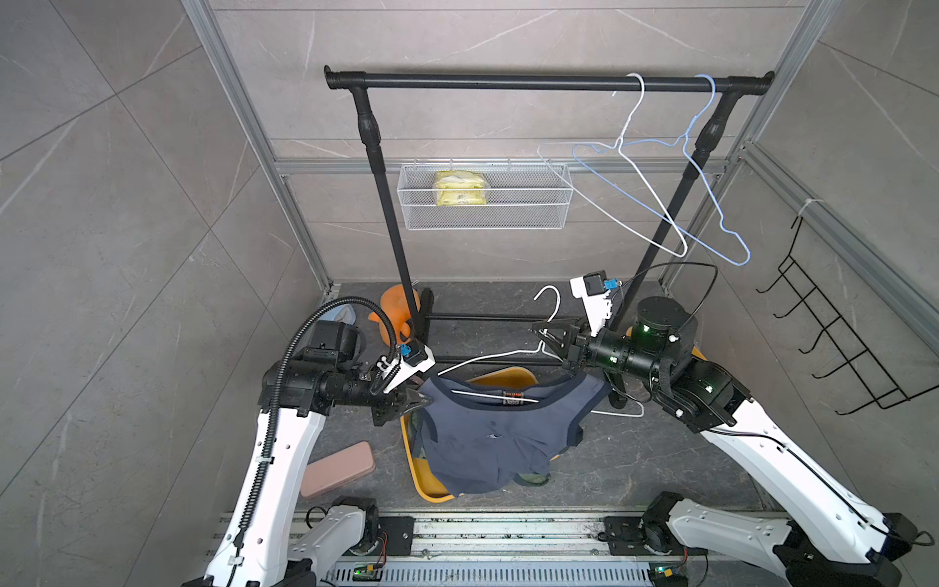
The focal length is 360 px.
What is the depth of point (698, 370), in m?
0.47
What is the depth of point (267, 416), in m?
0.42
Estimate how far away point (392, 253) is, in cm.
80.2
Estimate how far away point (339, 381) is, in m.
0.49
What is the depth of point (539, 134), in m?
0.89
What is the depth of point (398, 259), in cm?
81.7
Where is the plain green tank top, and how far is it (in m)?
(534, 478), 0.765 m
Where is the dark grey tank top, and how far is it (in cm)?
(471, 438), 75.0 cm
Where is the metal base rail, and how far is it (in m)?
(447, 551), 0.746 m
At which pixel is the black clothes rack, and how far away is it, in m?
(709, 135), 0.577 m
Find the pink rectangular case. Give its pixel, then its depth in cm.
(321, 474), 83.9 cm
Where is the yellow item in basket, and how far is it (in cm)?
(454, 188), 88.7 cm
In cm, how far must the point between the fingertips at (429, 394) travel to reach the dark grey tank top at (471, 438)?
17.1
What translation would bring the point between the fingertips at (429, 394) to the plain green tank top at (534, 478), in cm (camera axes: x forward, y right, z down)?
11.6, 21.0, 20.7
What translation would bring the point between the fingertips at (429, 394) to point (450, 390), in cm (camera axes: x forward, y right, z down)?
1.2, 3.8, -0.5
